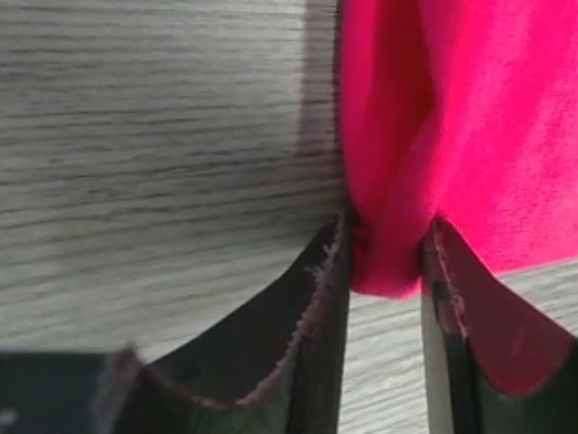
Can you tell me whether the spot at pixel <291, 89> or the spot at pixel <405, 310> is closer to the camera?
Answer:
The spot at pixel <291, 89>
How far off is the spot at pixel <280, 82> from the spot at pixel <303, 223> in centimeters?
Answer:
3.1 cm
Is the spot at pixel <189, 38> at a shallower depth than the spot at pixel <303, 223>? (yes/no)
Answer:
Yes
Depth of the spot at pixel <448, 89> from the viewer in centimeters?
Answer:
13.6 cm
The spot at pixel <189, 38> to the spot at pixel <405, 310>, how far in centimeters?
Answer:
8.5 cm
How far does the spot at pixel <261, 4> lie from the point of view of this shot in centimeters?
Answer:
12.3 cm
